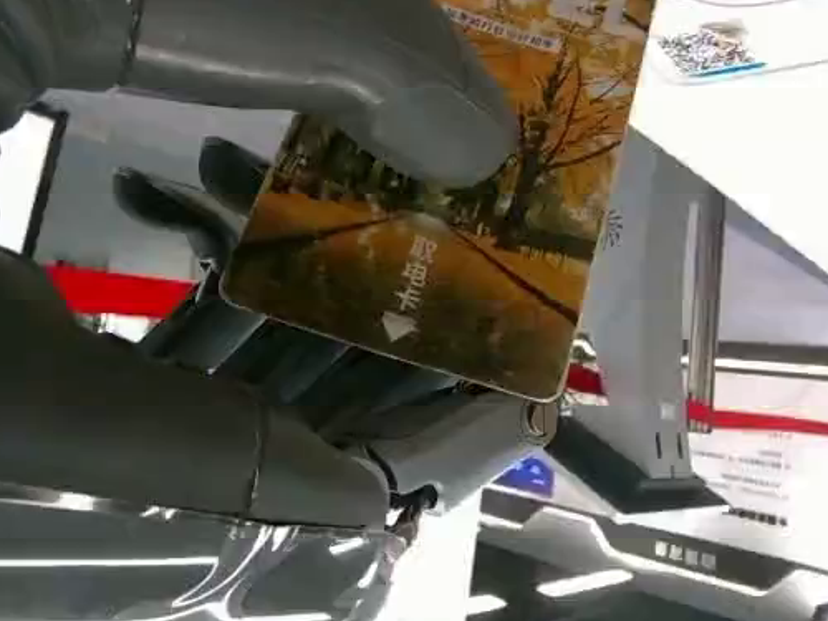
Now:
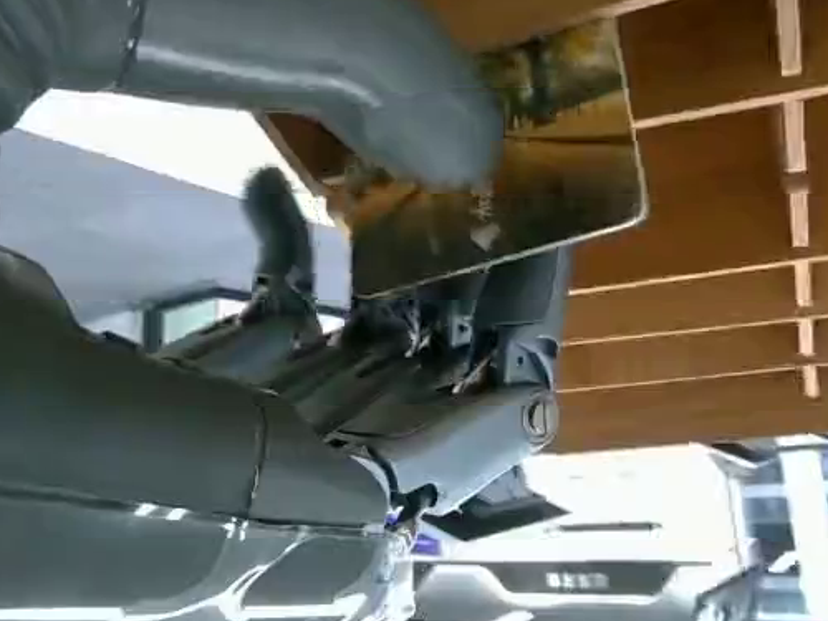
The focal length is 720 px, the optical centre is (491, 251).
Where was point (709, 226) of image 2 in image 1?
out of view
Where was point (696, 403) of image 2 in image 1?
out of view
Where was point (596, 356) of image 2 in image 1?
out of view
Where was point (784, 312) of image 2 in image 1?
out of view
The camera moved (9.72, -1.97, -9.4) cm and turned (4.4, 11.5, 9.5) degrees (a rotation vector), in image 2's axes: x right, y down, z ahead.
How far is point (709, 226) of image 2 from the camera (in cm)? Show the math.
In image 1: out of view, so can't triangulate
Depth by eye ≈ 17.1 cm
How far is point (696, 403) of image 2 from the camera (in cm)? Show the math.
In image 1: out of view, so can't triangulate
Depth by eye ≈ 22.8 cm
